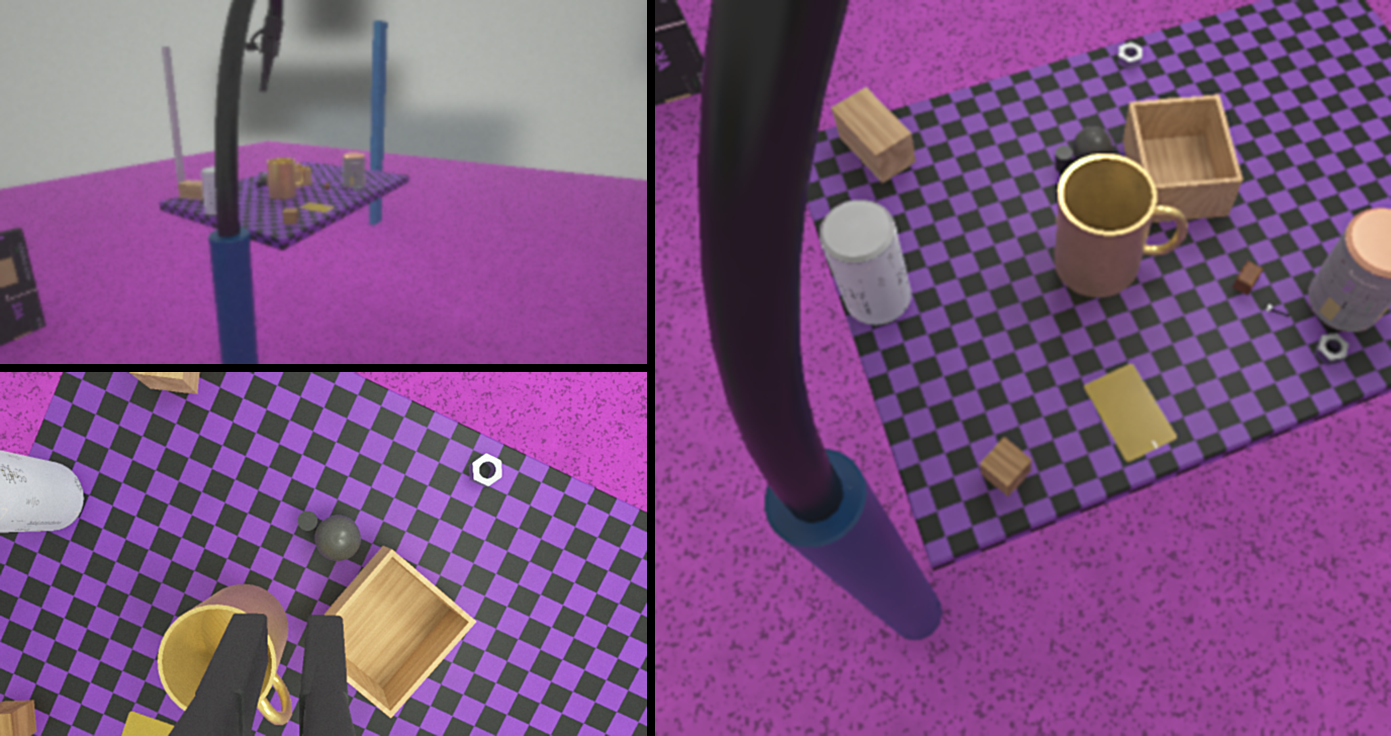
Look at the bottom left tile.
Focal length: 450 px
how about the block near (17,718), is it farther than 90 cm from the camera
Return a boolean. False
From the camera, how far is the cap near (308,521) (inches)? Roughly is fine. 16
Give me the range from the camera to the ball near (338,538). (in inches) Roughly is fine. 16
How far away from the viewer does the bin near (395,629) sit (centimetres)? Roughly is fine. 44
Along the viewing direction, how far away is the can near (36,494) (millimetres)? 365
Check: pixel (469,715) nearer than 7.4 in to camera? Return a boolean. False
